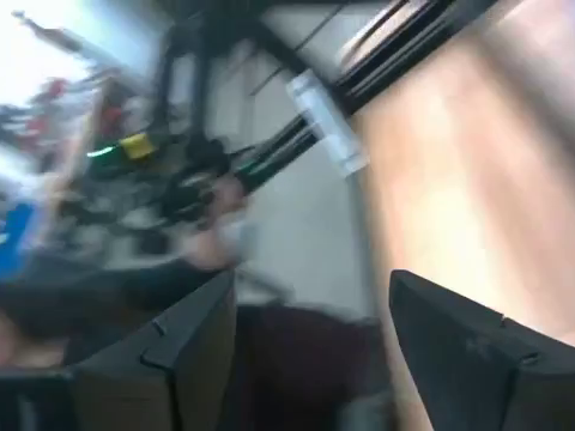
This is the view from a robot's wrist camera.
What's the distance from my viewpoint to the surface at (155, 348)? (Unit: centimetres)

6.2 cm

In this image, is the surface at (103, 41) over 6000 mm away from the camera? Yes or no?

no

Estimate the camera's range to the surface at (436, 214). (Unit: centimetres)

40.2 cm

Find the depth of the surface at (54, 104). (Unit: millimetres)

2627 mm

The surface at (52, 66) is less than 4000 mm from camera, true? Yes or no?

yes

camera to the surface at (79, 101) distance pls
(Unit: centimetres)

269.0 cm

